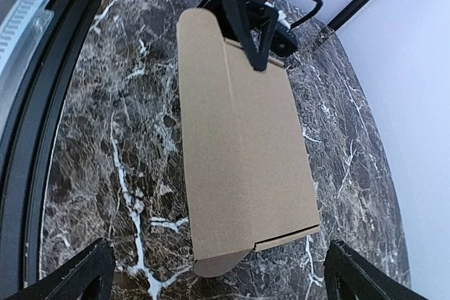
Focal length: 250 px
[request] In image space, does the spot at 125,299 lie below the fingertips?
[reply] Yes.
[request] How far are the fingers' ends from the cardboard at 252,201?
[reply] About 3.5 in.
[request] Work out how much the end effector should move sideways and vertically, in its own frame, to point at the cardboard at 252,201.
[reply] 0.9 in to the right and 1.5 in down.
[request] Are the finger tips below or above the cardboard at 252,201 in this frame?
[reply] Below.
